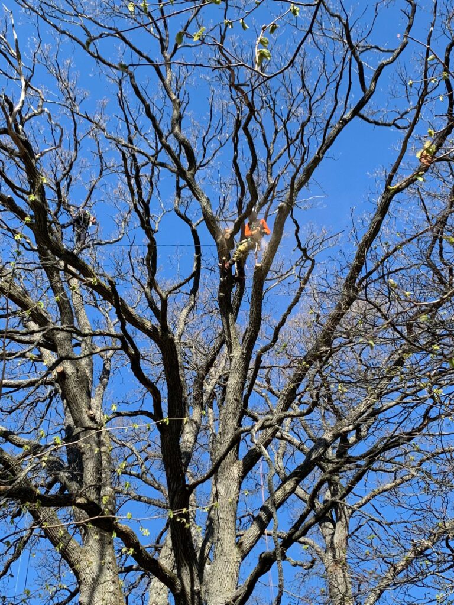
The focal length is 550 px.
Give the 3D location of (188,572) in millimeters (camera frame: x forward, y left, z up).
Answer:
(4926, 339, -2402)

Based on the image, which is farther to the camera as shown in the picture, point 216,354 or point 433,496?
point 216,354

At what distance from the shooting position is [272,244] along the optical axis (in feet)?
18.6

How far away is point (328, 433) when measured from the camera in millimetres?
5660

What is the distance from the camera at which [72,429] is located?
6.46 meters

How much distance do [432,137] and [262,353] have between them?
9.47 feet

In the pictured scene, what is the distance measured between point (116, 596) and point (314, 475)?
4.68 meters

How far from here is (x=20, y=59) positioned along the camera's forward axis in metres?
4.56

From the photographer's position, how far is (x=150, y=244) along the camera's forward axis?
5.14 metres

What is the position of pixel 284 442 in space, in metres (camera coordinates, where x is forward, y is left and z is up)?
(9.11, -0.94, -2.31)

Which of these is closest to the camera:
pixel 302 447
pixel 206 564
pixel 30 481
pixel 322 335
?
pixel 30 481

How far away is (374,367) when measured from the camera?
14.8 feet

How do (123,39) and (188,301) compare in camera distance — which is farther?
(188,301)

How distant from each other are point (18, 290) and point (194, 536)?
437 cm

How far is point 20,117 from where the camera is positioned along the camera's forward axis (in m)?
5.79

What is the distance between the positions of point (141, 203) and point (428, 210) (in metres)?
2.69

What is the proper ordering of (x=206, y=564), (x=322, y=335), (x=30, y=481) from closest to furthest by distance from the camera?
(x=30, y=481)
(x=322, y=335)
(x=206, y=564)

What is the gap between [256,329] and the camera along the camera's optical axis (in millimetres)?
5859

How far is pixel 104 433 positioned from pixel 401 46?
550cm

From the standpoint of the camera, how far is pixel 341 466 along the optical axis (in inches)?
206

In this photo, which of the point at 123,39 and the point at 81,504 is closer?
the point at 81,504

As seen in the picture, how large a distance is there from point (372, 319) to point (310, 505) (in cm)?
197

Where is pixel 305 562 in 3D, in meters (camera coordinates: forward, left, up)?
(8.77, -1.25, -4.12)
